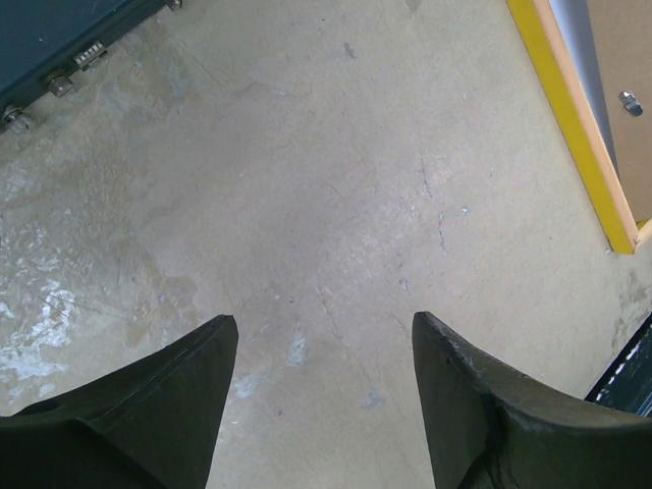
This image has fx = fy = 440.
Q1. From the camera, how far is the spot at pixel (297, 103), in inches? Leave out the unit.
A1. 10.4

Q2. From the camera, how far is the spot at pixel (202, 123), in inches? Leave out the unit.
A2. 9.7

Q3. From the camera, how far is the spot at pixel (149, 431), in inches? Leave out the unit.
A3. 3.3

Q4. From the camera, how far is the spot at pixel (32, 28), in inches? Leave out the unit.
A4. 7.0

